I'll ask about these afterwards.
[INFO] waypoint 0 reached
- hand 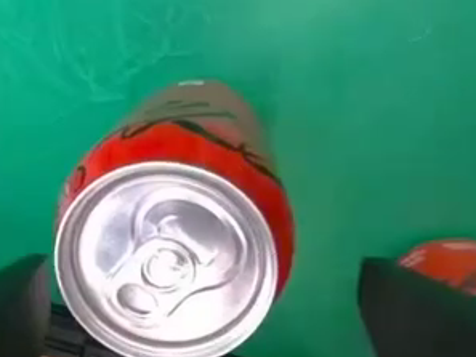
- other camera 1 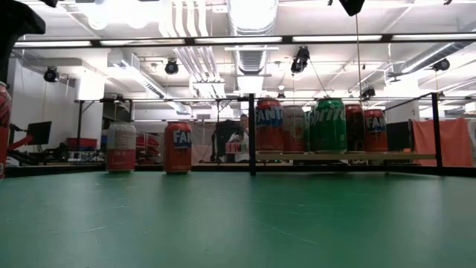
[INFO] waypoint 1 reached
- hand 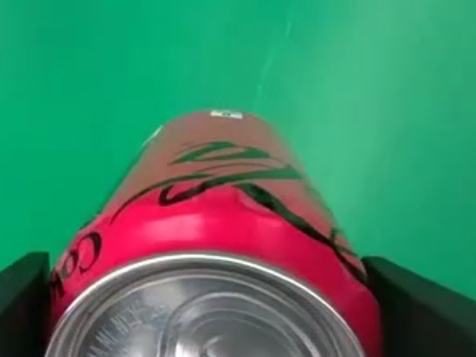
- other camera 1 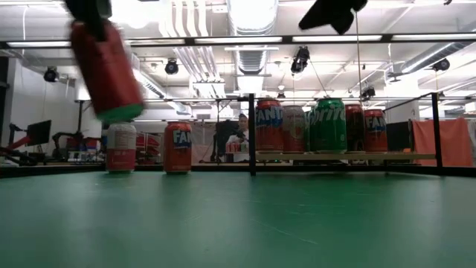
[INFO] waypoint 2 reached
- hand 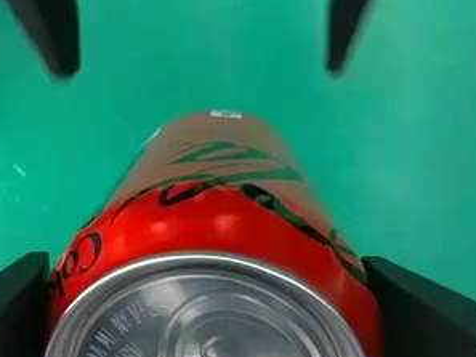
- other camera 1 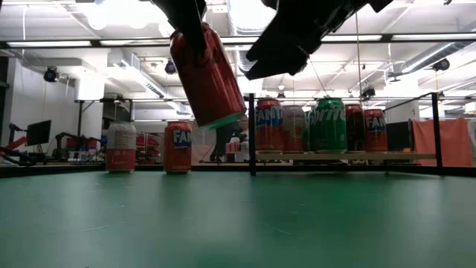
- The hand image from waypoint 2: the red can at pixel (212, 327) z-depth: 7.6 centimetres
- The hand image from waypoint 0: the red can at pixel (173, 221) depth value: 11.0 centimetres
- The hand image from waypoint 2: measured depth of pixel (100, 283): 7.3 centimetres
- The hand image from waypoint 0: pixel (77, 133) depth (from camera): 23.1 centimetres
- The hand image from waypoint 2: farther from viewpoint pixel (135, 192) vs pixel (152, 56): Pixel (152, 56)
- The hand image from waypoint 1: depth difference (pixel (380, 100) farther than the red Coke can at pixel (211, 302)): 21.7 centimetres
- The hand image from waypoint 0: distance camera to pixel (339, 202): 24.7 centimetres
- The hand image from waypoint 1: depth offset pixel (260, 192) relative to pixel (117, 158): -19.5 centimetres
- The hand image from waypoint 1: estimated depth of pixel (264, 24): 29.4 centimetres
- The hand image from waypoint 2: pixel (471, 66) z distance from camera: 26.9 centimetres
